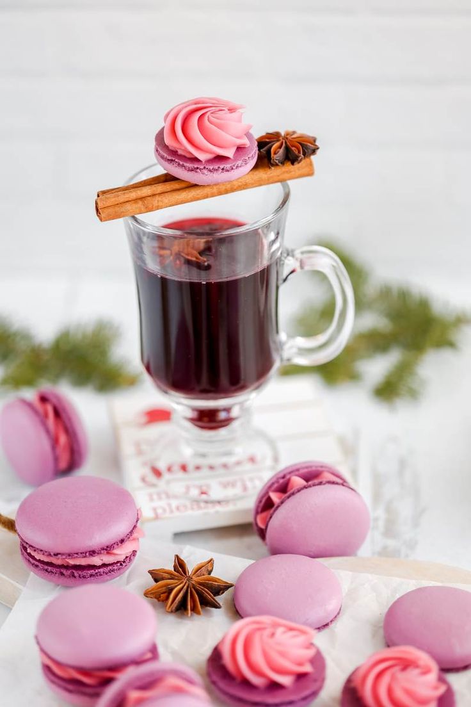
how far away is the cinnamon stick at (189, 191) from the glass mug at (224, 314) 58 mm.
How broad is the glass mug at (224, 314)? 98 mm.
what is distance between the dark red drink at (209, 311) and the purple macaron at (79, 530) 115 mm.
Is the purple macaron at (79, 530)'s width under 38 mm? (Y/N) N.
Ignore everything else; how wide is the dark red drink at (209, 311)? 61 mm.
